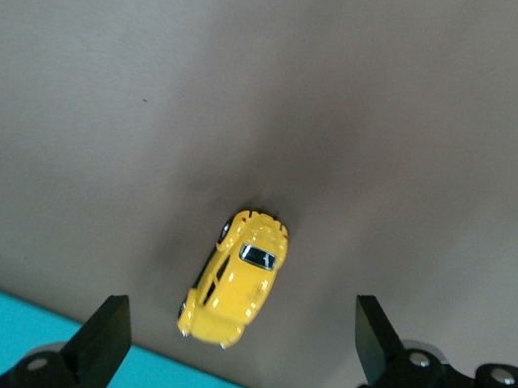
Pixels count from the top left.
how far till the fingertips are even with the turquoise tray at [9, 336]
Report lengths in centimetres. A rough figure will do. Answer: Still 6 centimetres.
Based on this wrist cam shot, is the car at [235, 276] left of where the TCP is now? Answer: Yes.
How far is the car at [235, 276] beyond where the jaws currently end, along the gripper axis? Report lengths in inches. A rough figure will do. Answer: Estimated 3 inches.
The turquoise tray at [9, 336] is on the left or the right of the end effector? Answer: My answer: left.
